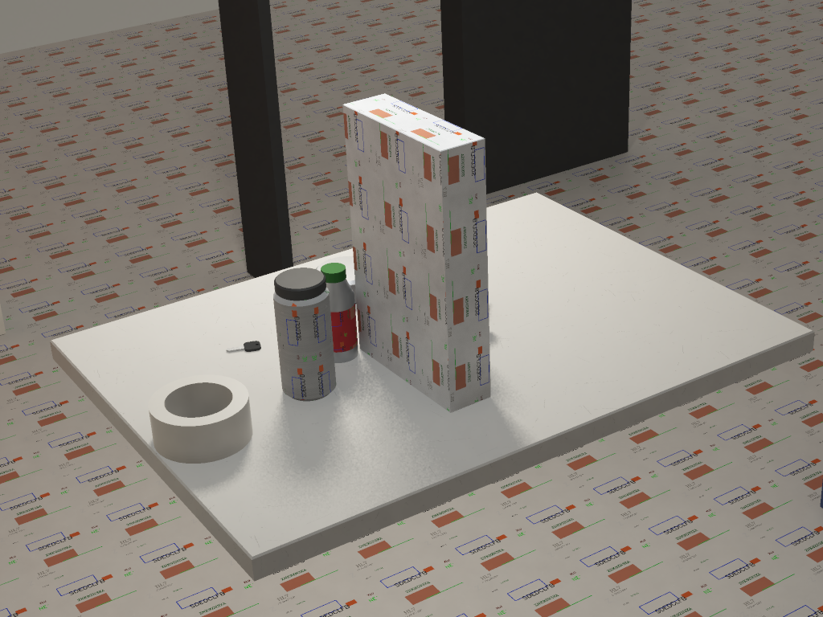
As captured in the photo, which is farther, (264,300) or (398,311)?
(264,300)

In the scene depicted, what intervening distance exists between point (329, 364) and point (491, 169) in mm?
2777

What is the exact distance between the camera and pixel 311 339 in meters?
1.654

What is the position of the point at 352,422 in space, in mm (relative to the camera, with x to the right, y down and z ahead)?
(-67, 130, 1649)

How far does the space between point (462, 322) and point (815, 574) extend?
4.602 ft

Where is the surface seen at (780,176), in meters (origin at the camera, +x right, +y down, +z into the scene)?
(1.131, -0.405, 4.451)

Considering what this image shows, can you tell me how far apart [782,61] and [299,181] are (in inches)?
78.98

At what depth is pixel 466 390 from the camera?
1.660m

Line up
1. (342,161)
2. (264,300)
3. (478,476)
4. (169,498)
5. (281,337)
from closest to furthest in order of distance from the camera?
(478,476)
(281,337)
(264,300)
(169,498)
(342,161)

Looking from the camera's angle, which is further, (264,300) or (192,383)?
(264,300)

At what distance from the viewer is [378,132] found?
5.273ft

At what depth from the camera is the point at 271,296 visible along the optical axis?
76.51 inches

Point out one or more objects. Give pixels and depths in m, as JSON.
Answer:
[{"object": "bottle", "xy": [341, 312], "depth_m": 1.744}, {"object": "jar", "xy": [304, 333], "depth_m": 1.649}]

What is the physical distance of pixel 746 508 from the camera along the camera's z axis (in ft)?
9.599

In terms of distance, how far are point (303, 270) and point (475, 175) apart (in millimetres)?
246

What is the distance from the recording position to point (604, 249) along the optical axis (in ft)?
6.656

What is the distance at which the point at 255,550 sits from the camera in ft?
4.734

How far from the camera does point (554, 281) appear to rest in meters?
1.946
